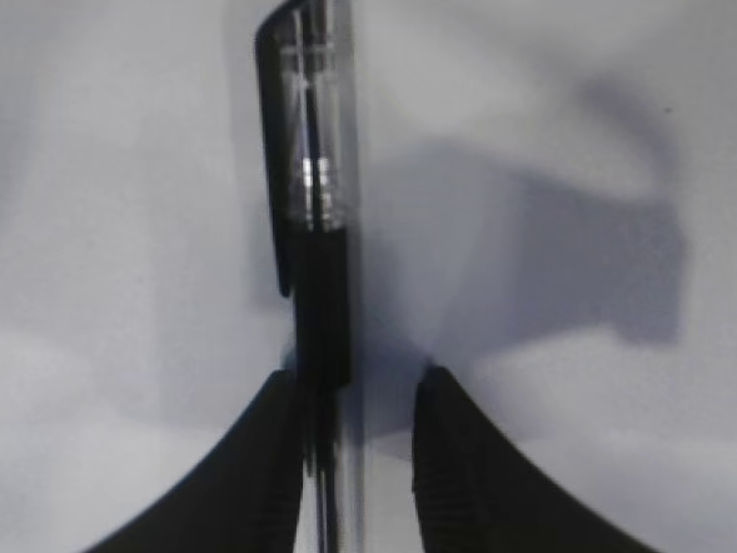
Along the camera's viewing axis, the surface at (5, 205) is 4.5 inches out.
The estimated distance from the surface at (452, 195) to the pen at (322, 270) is 1.0 inches.
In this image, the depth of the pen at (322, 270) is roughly 4.2 inches.
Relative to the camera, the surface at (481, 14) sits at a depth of 3.9 inches.
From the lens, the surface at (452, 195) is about 4.2 inches away.
